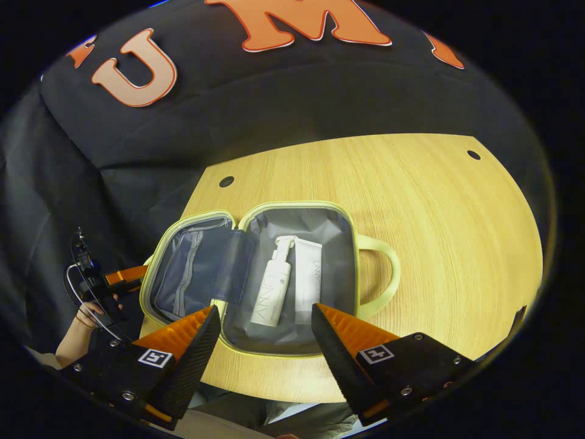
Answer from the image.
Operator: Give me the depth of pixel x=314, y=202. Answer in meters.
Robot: About 0.369 m.
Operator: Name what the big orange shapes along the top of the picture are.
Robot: Letters
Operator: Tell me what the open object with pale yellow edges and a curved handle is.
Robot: It is a small open suitcase.
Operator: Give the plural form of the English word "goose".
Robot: The plural of "goose" is "geese".
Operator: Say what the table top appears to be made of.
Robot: Wood or wood laminate
